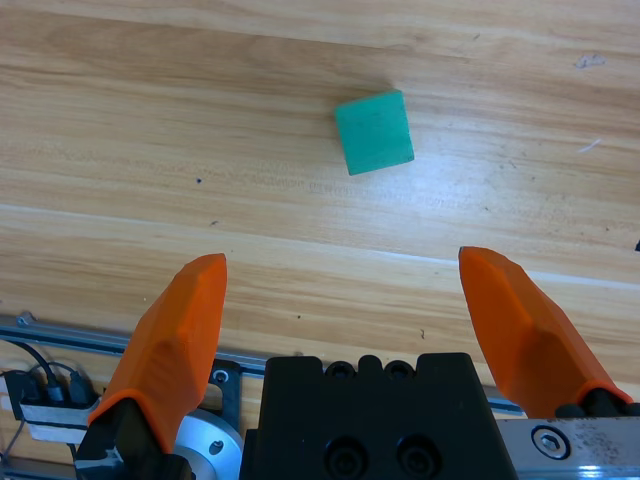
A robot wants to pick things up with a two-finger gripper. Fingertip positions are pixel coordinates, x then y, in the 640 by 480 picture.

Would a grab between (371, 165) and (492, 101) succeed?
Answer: No

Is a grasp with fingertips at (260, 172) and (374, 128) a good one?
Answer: No

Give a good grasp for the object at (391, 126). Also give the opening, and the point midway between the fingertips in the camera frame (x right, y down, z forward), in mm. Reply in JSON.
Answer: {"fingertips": [[326, 140], [420, 116]], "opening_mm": 63, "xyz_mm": [35, -75, 258]}

